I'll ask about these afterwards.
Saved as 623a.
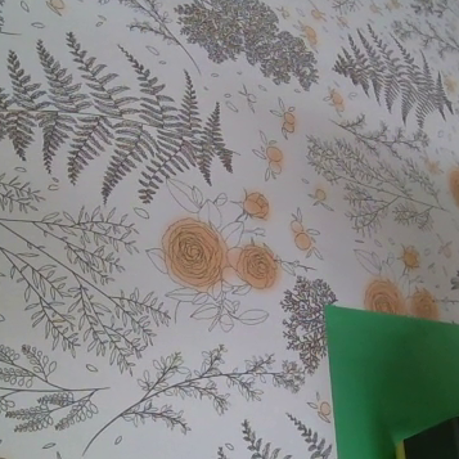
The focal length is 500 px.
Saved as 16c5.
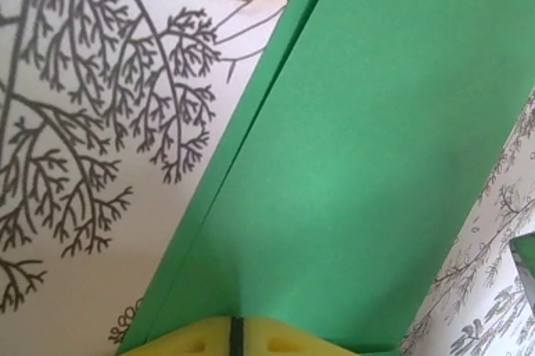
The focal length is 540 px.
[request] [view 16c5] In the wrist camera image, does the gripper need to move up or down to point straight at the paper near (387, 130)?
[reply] Up.
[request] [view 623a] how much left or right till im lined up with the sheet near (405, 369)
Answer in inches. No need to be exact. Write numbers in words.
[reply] Right by five inches.
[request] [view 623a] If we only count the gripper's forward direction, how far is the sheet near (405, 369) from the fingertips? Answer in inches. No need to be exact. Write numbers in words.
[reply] Eight inches.
